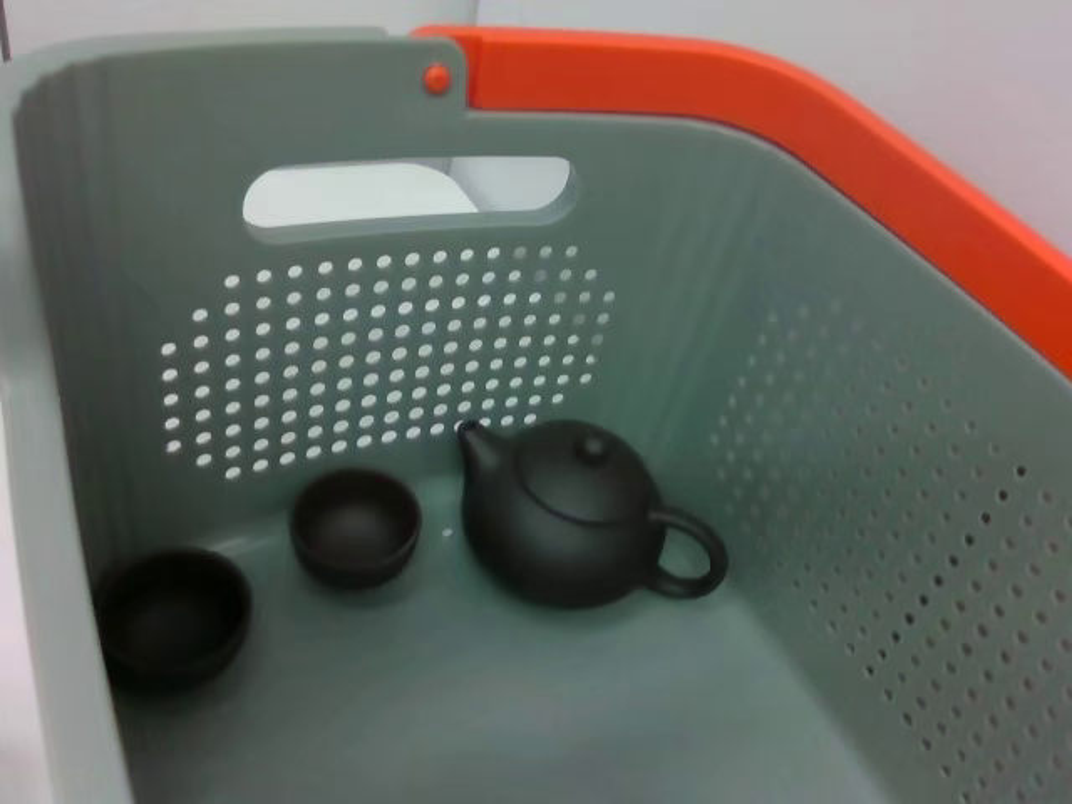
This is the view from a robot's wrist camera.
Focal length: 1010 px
### What's the depth to the dark teapot? Report lengths in mm. A rough figure will do. Digits only.
377

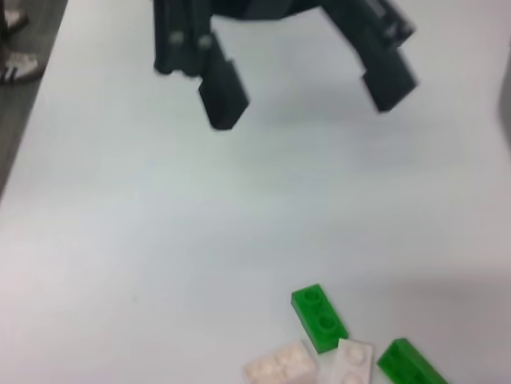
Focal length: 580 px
### What's the depth to the green block at (321,321)? Report lengths in mm. A rough figure will do. Digits only.
282

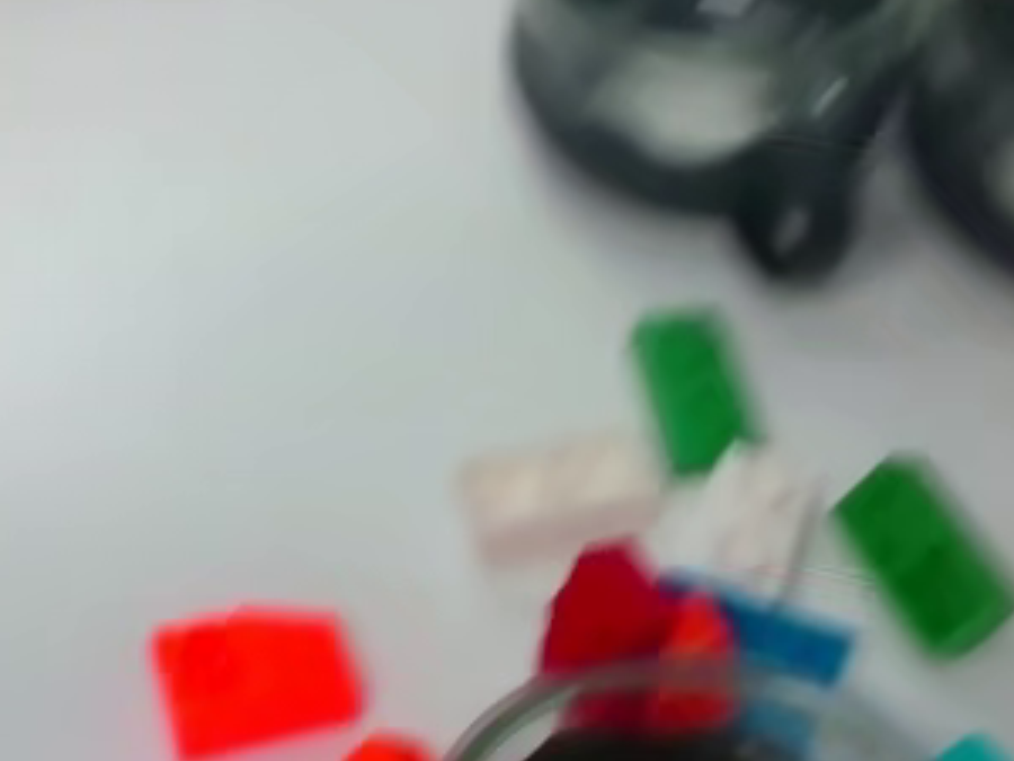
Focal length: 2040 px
### What's the depth to the green block at (921,546)? Report lengths in mm. A rough figure will do. Digits only.
341

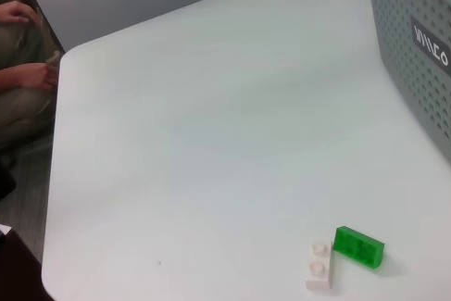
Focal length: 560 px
### What's the depth to the green block? Report lengths in mm. A rough figure will do. Digits only.
366

